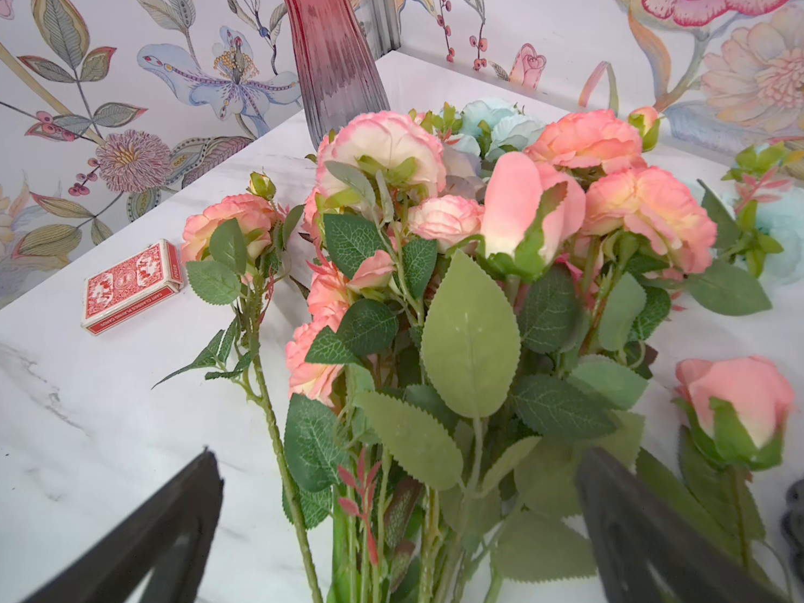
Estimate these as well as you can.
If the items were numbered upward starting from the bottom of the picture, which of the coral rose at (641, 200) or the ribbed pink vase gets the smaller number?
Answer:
the coral rose
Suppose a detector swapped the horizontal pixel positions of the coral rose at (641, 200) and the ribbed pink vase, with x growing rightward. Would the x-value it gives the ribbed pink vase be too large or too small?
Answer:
too large
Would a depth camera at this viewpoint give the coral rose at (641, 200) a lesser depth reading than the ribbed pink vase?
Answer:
yes
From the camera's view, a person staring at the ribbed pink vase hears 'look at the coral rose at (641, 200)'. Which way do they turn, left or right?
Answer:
right
